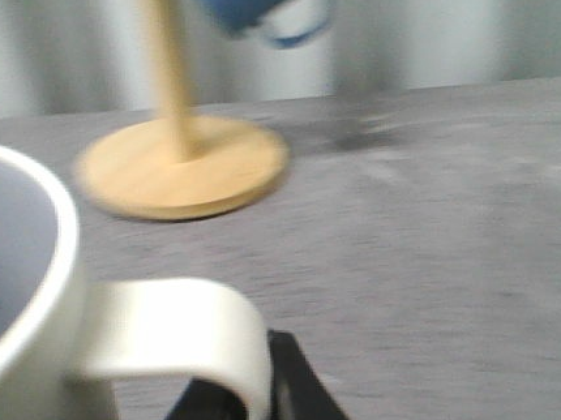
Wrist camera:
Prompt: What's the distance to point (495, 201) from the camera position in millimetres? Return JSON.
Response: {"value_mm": 360}

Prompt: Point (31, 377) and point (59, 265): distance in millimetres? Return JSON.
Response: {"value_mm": 15}

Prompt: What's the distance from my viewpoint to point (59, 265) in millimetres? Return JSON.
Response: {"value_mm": 80}

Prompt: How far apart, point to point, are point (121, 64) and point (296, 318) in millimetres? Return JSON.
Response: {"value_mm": 332}

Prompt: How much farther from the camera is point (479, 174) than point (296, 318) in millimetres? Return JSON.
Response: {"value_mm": 109}

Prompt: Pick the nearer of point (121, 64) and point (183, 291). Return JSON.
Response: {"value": "point (183, 291)"}

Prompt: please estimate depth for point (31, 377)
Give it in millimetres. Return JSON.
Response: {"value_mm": 72}

